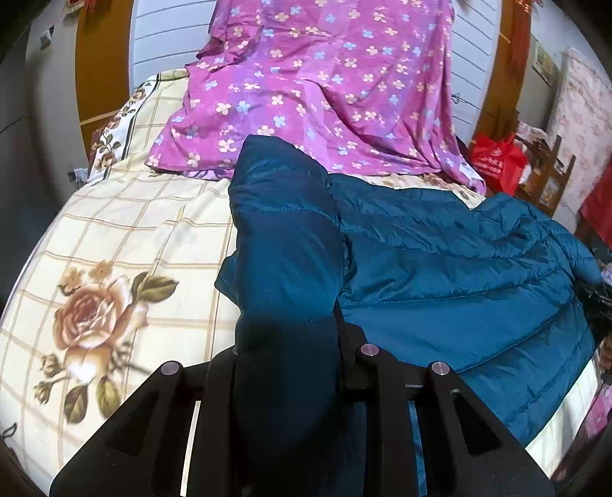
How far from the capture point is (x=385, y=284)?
0.153 metres

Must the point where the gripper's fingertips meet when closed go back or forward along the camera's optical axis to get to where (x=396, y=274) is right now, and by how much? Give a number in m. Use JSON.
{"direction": "forward", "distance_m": 0.025}

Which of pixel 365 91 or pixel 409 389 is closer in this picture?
pixel 409 389

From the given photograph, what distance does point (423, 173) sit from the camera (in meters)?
0.825

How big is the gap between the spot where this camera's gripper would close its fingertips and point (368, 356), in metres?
0.062

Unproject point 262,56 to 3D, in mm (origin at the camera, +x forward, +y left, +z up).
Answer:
(603, 138, 672)

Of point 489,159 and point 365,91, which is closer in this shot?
point 365,91

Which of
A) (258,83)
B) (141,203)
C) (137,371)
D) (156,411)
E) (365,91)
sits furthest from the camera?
(365,91)

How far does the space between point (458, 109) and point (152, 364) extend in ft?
4.950

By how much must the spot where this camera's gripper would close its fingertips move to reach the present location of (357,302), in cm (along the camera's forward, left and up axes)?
(2.3, -3.7, 0.0)

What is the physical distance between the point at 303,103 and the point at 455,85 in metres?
0.899

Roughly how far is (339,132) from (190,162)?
533mm

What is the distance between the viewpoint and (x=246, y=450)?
45mm

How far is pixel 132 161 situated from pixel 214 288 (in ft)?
1.808

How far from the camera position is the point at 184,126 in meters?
0.478

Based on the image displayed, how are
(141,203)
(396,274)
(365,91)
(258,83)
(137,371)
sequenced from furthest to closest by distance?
(365,91) > (258,83) > (141,203) > (137,371) > (396,274)

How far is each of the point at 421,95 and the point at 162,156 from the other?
0.948m

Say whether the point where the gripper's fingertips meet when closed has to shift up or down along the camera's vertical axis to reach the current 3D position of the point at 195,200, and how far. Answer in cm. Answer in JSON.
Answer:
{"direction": "up", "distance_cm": 13.4}

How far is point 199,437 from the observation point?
0.039 meters

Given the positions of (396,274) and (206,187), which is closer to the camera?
(396,274)

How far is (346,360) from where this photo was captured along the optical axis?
7.5cm

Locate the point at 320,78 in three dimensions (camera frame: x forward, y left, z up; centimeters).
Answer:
(67.1, -6.1, 60.7)

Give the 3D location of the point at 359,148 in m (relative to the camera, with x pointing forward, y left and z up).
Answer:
(0.806, -0.212, 0.381)

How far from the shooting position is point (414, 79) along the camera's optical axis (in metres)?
0.672

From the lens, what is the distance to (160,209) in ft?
1.326

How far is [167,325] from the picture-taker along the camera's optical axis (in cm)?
25.2

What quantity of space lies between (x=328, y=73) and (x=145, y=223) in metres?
0.762
